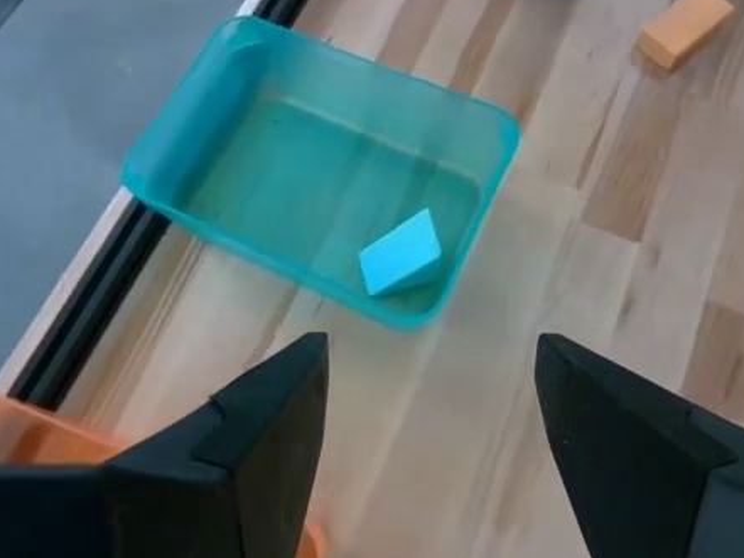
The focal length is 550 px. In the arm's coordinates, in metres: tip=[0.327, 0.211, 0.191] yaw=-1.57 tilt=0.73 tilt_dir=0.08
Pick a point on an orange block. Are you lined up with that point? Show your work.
Orange block: at (675, 34)
Going straight down, the gripper lands at: (436, 436)
Offset right in the image: about 0.164 m
Offset up in the image: about 0.252 m
Image right, in the arm's axes = (cos(yaw), sin(yaw)) = (cos(-1.57), sin(-1.57)) = (0.001, -1.000)
Image up, in the arm's axes = (-sin(yaw), cos(yaw)) = (1.000, 0.001)
Move = offset right * image right + offset up * image up = 0.164 * (0.001, -1.000) + 0.252 * (1.000, 0.001) = (0.252, -0.164) m
New position = tip + move = (0.327, 0.211) + (0.252, -0.164) = (0.579, 0.047) m
Length of the move = sqrt(0.252^2 + (-0.164)^2) = 0.301 m
Lined up (within 0.02 m)? 0.301 >= 0.02, so no
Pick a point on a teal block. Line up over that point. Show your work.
Teal block: at (400, 258)
Going straight down, the gripper lands at: (436, 436)
Offset right in the image: about -0.018 m
Offset up in the image: about 0.093 m
Image right, in the arm's axes = (cos(yaw), sin(yaw)) = (cos(-1.57), sin(-1.57)) = (0.001, -1.000)
Image up, in the arm's axes = (-sin(yaw), cos(yaw)) = (1.000, 0.001)
Move = offset right * image right + offset up * image up = -0.018 * (0.001, -1.000) + 0.093 * (1.000, 0.001) = (0.093, 0.018) m
New position = tip + move = (0.327, 0.211) + (0.093, 0.018) = (0.420, 0.229) m
Length of the move = sqrt(0.093^2 + 0.018^2) = 0.095 m
Lined up before moving (within 0.02 m)? 0.095 >= 0.02, so no
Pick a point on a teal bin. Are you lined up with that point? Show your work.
Teal bin: at (304, 144)
Going straight down, the gripper lands at: (436, 436)
Offset right in the image: about -0.082 m
Offset up in the image: about 0.183 m
Image right, in the arm's axes = (cos(yaw), sin(yaw)) = (cos(-1.57), sin(-1.57)) = (0.001, -1.000)
Image up, in the arm's axes = (-sin(yaw), cos(yaw)) = (1.000, 0.001)
Move = offset right * image right + offset up * image up = -0.082 * (0.001, -1.000) + 0.183 * (1.000, 0.001) = (0.183, 0.082) m
New position = tip + move = (0.327, 0.211) + (0.183, 0.082) = (0.510, 0.293) m
Length of the move = sqrt(0.183^2 + 0.082^2) = 0.201 m
Lined up (within 0.02 m)? 0.201 >= 0.02, so no
